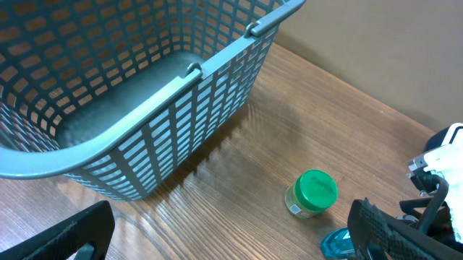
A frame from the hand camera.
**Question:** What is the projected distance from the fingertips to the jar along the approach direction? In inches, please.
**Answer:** 8.7 in

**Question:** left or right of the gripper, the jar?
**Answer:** right

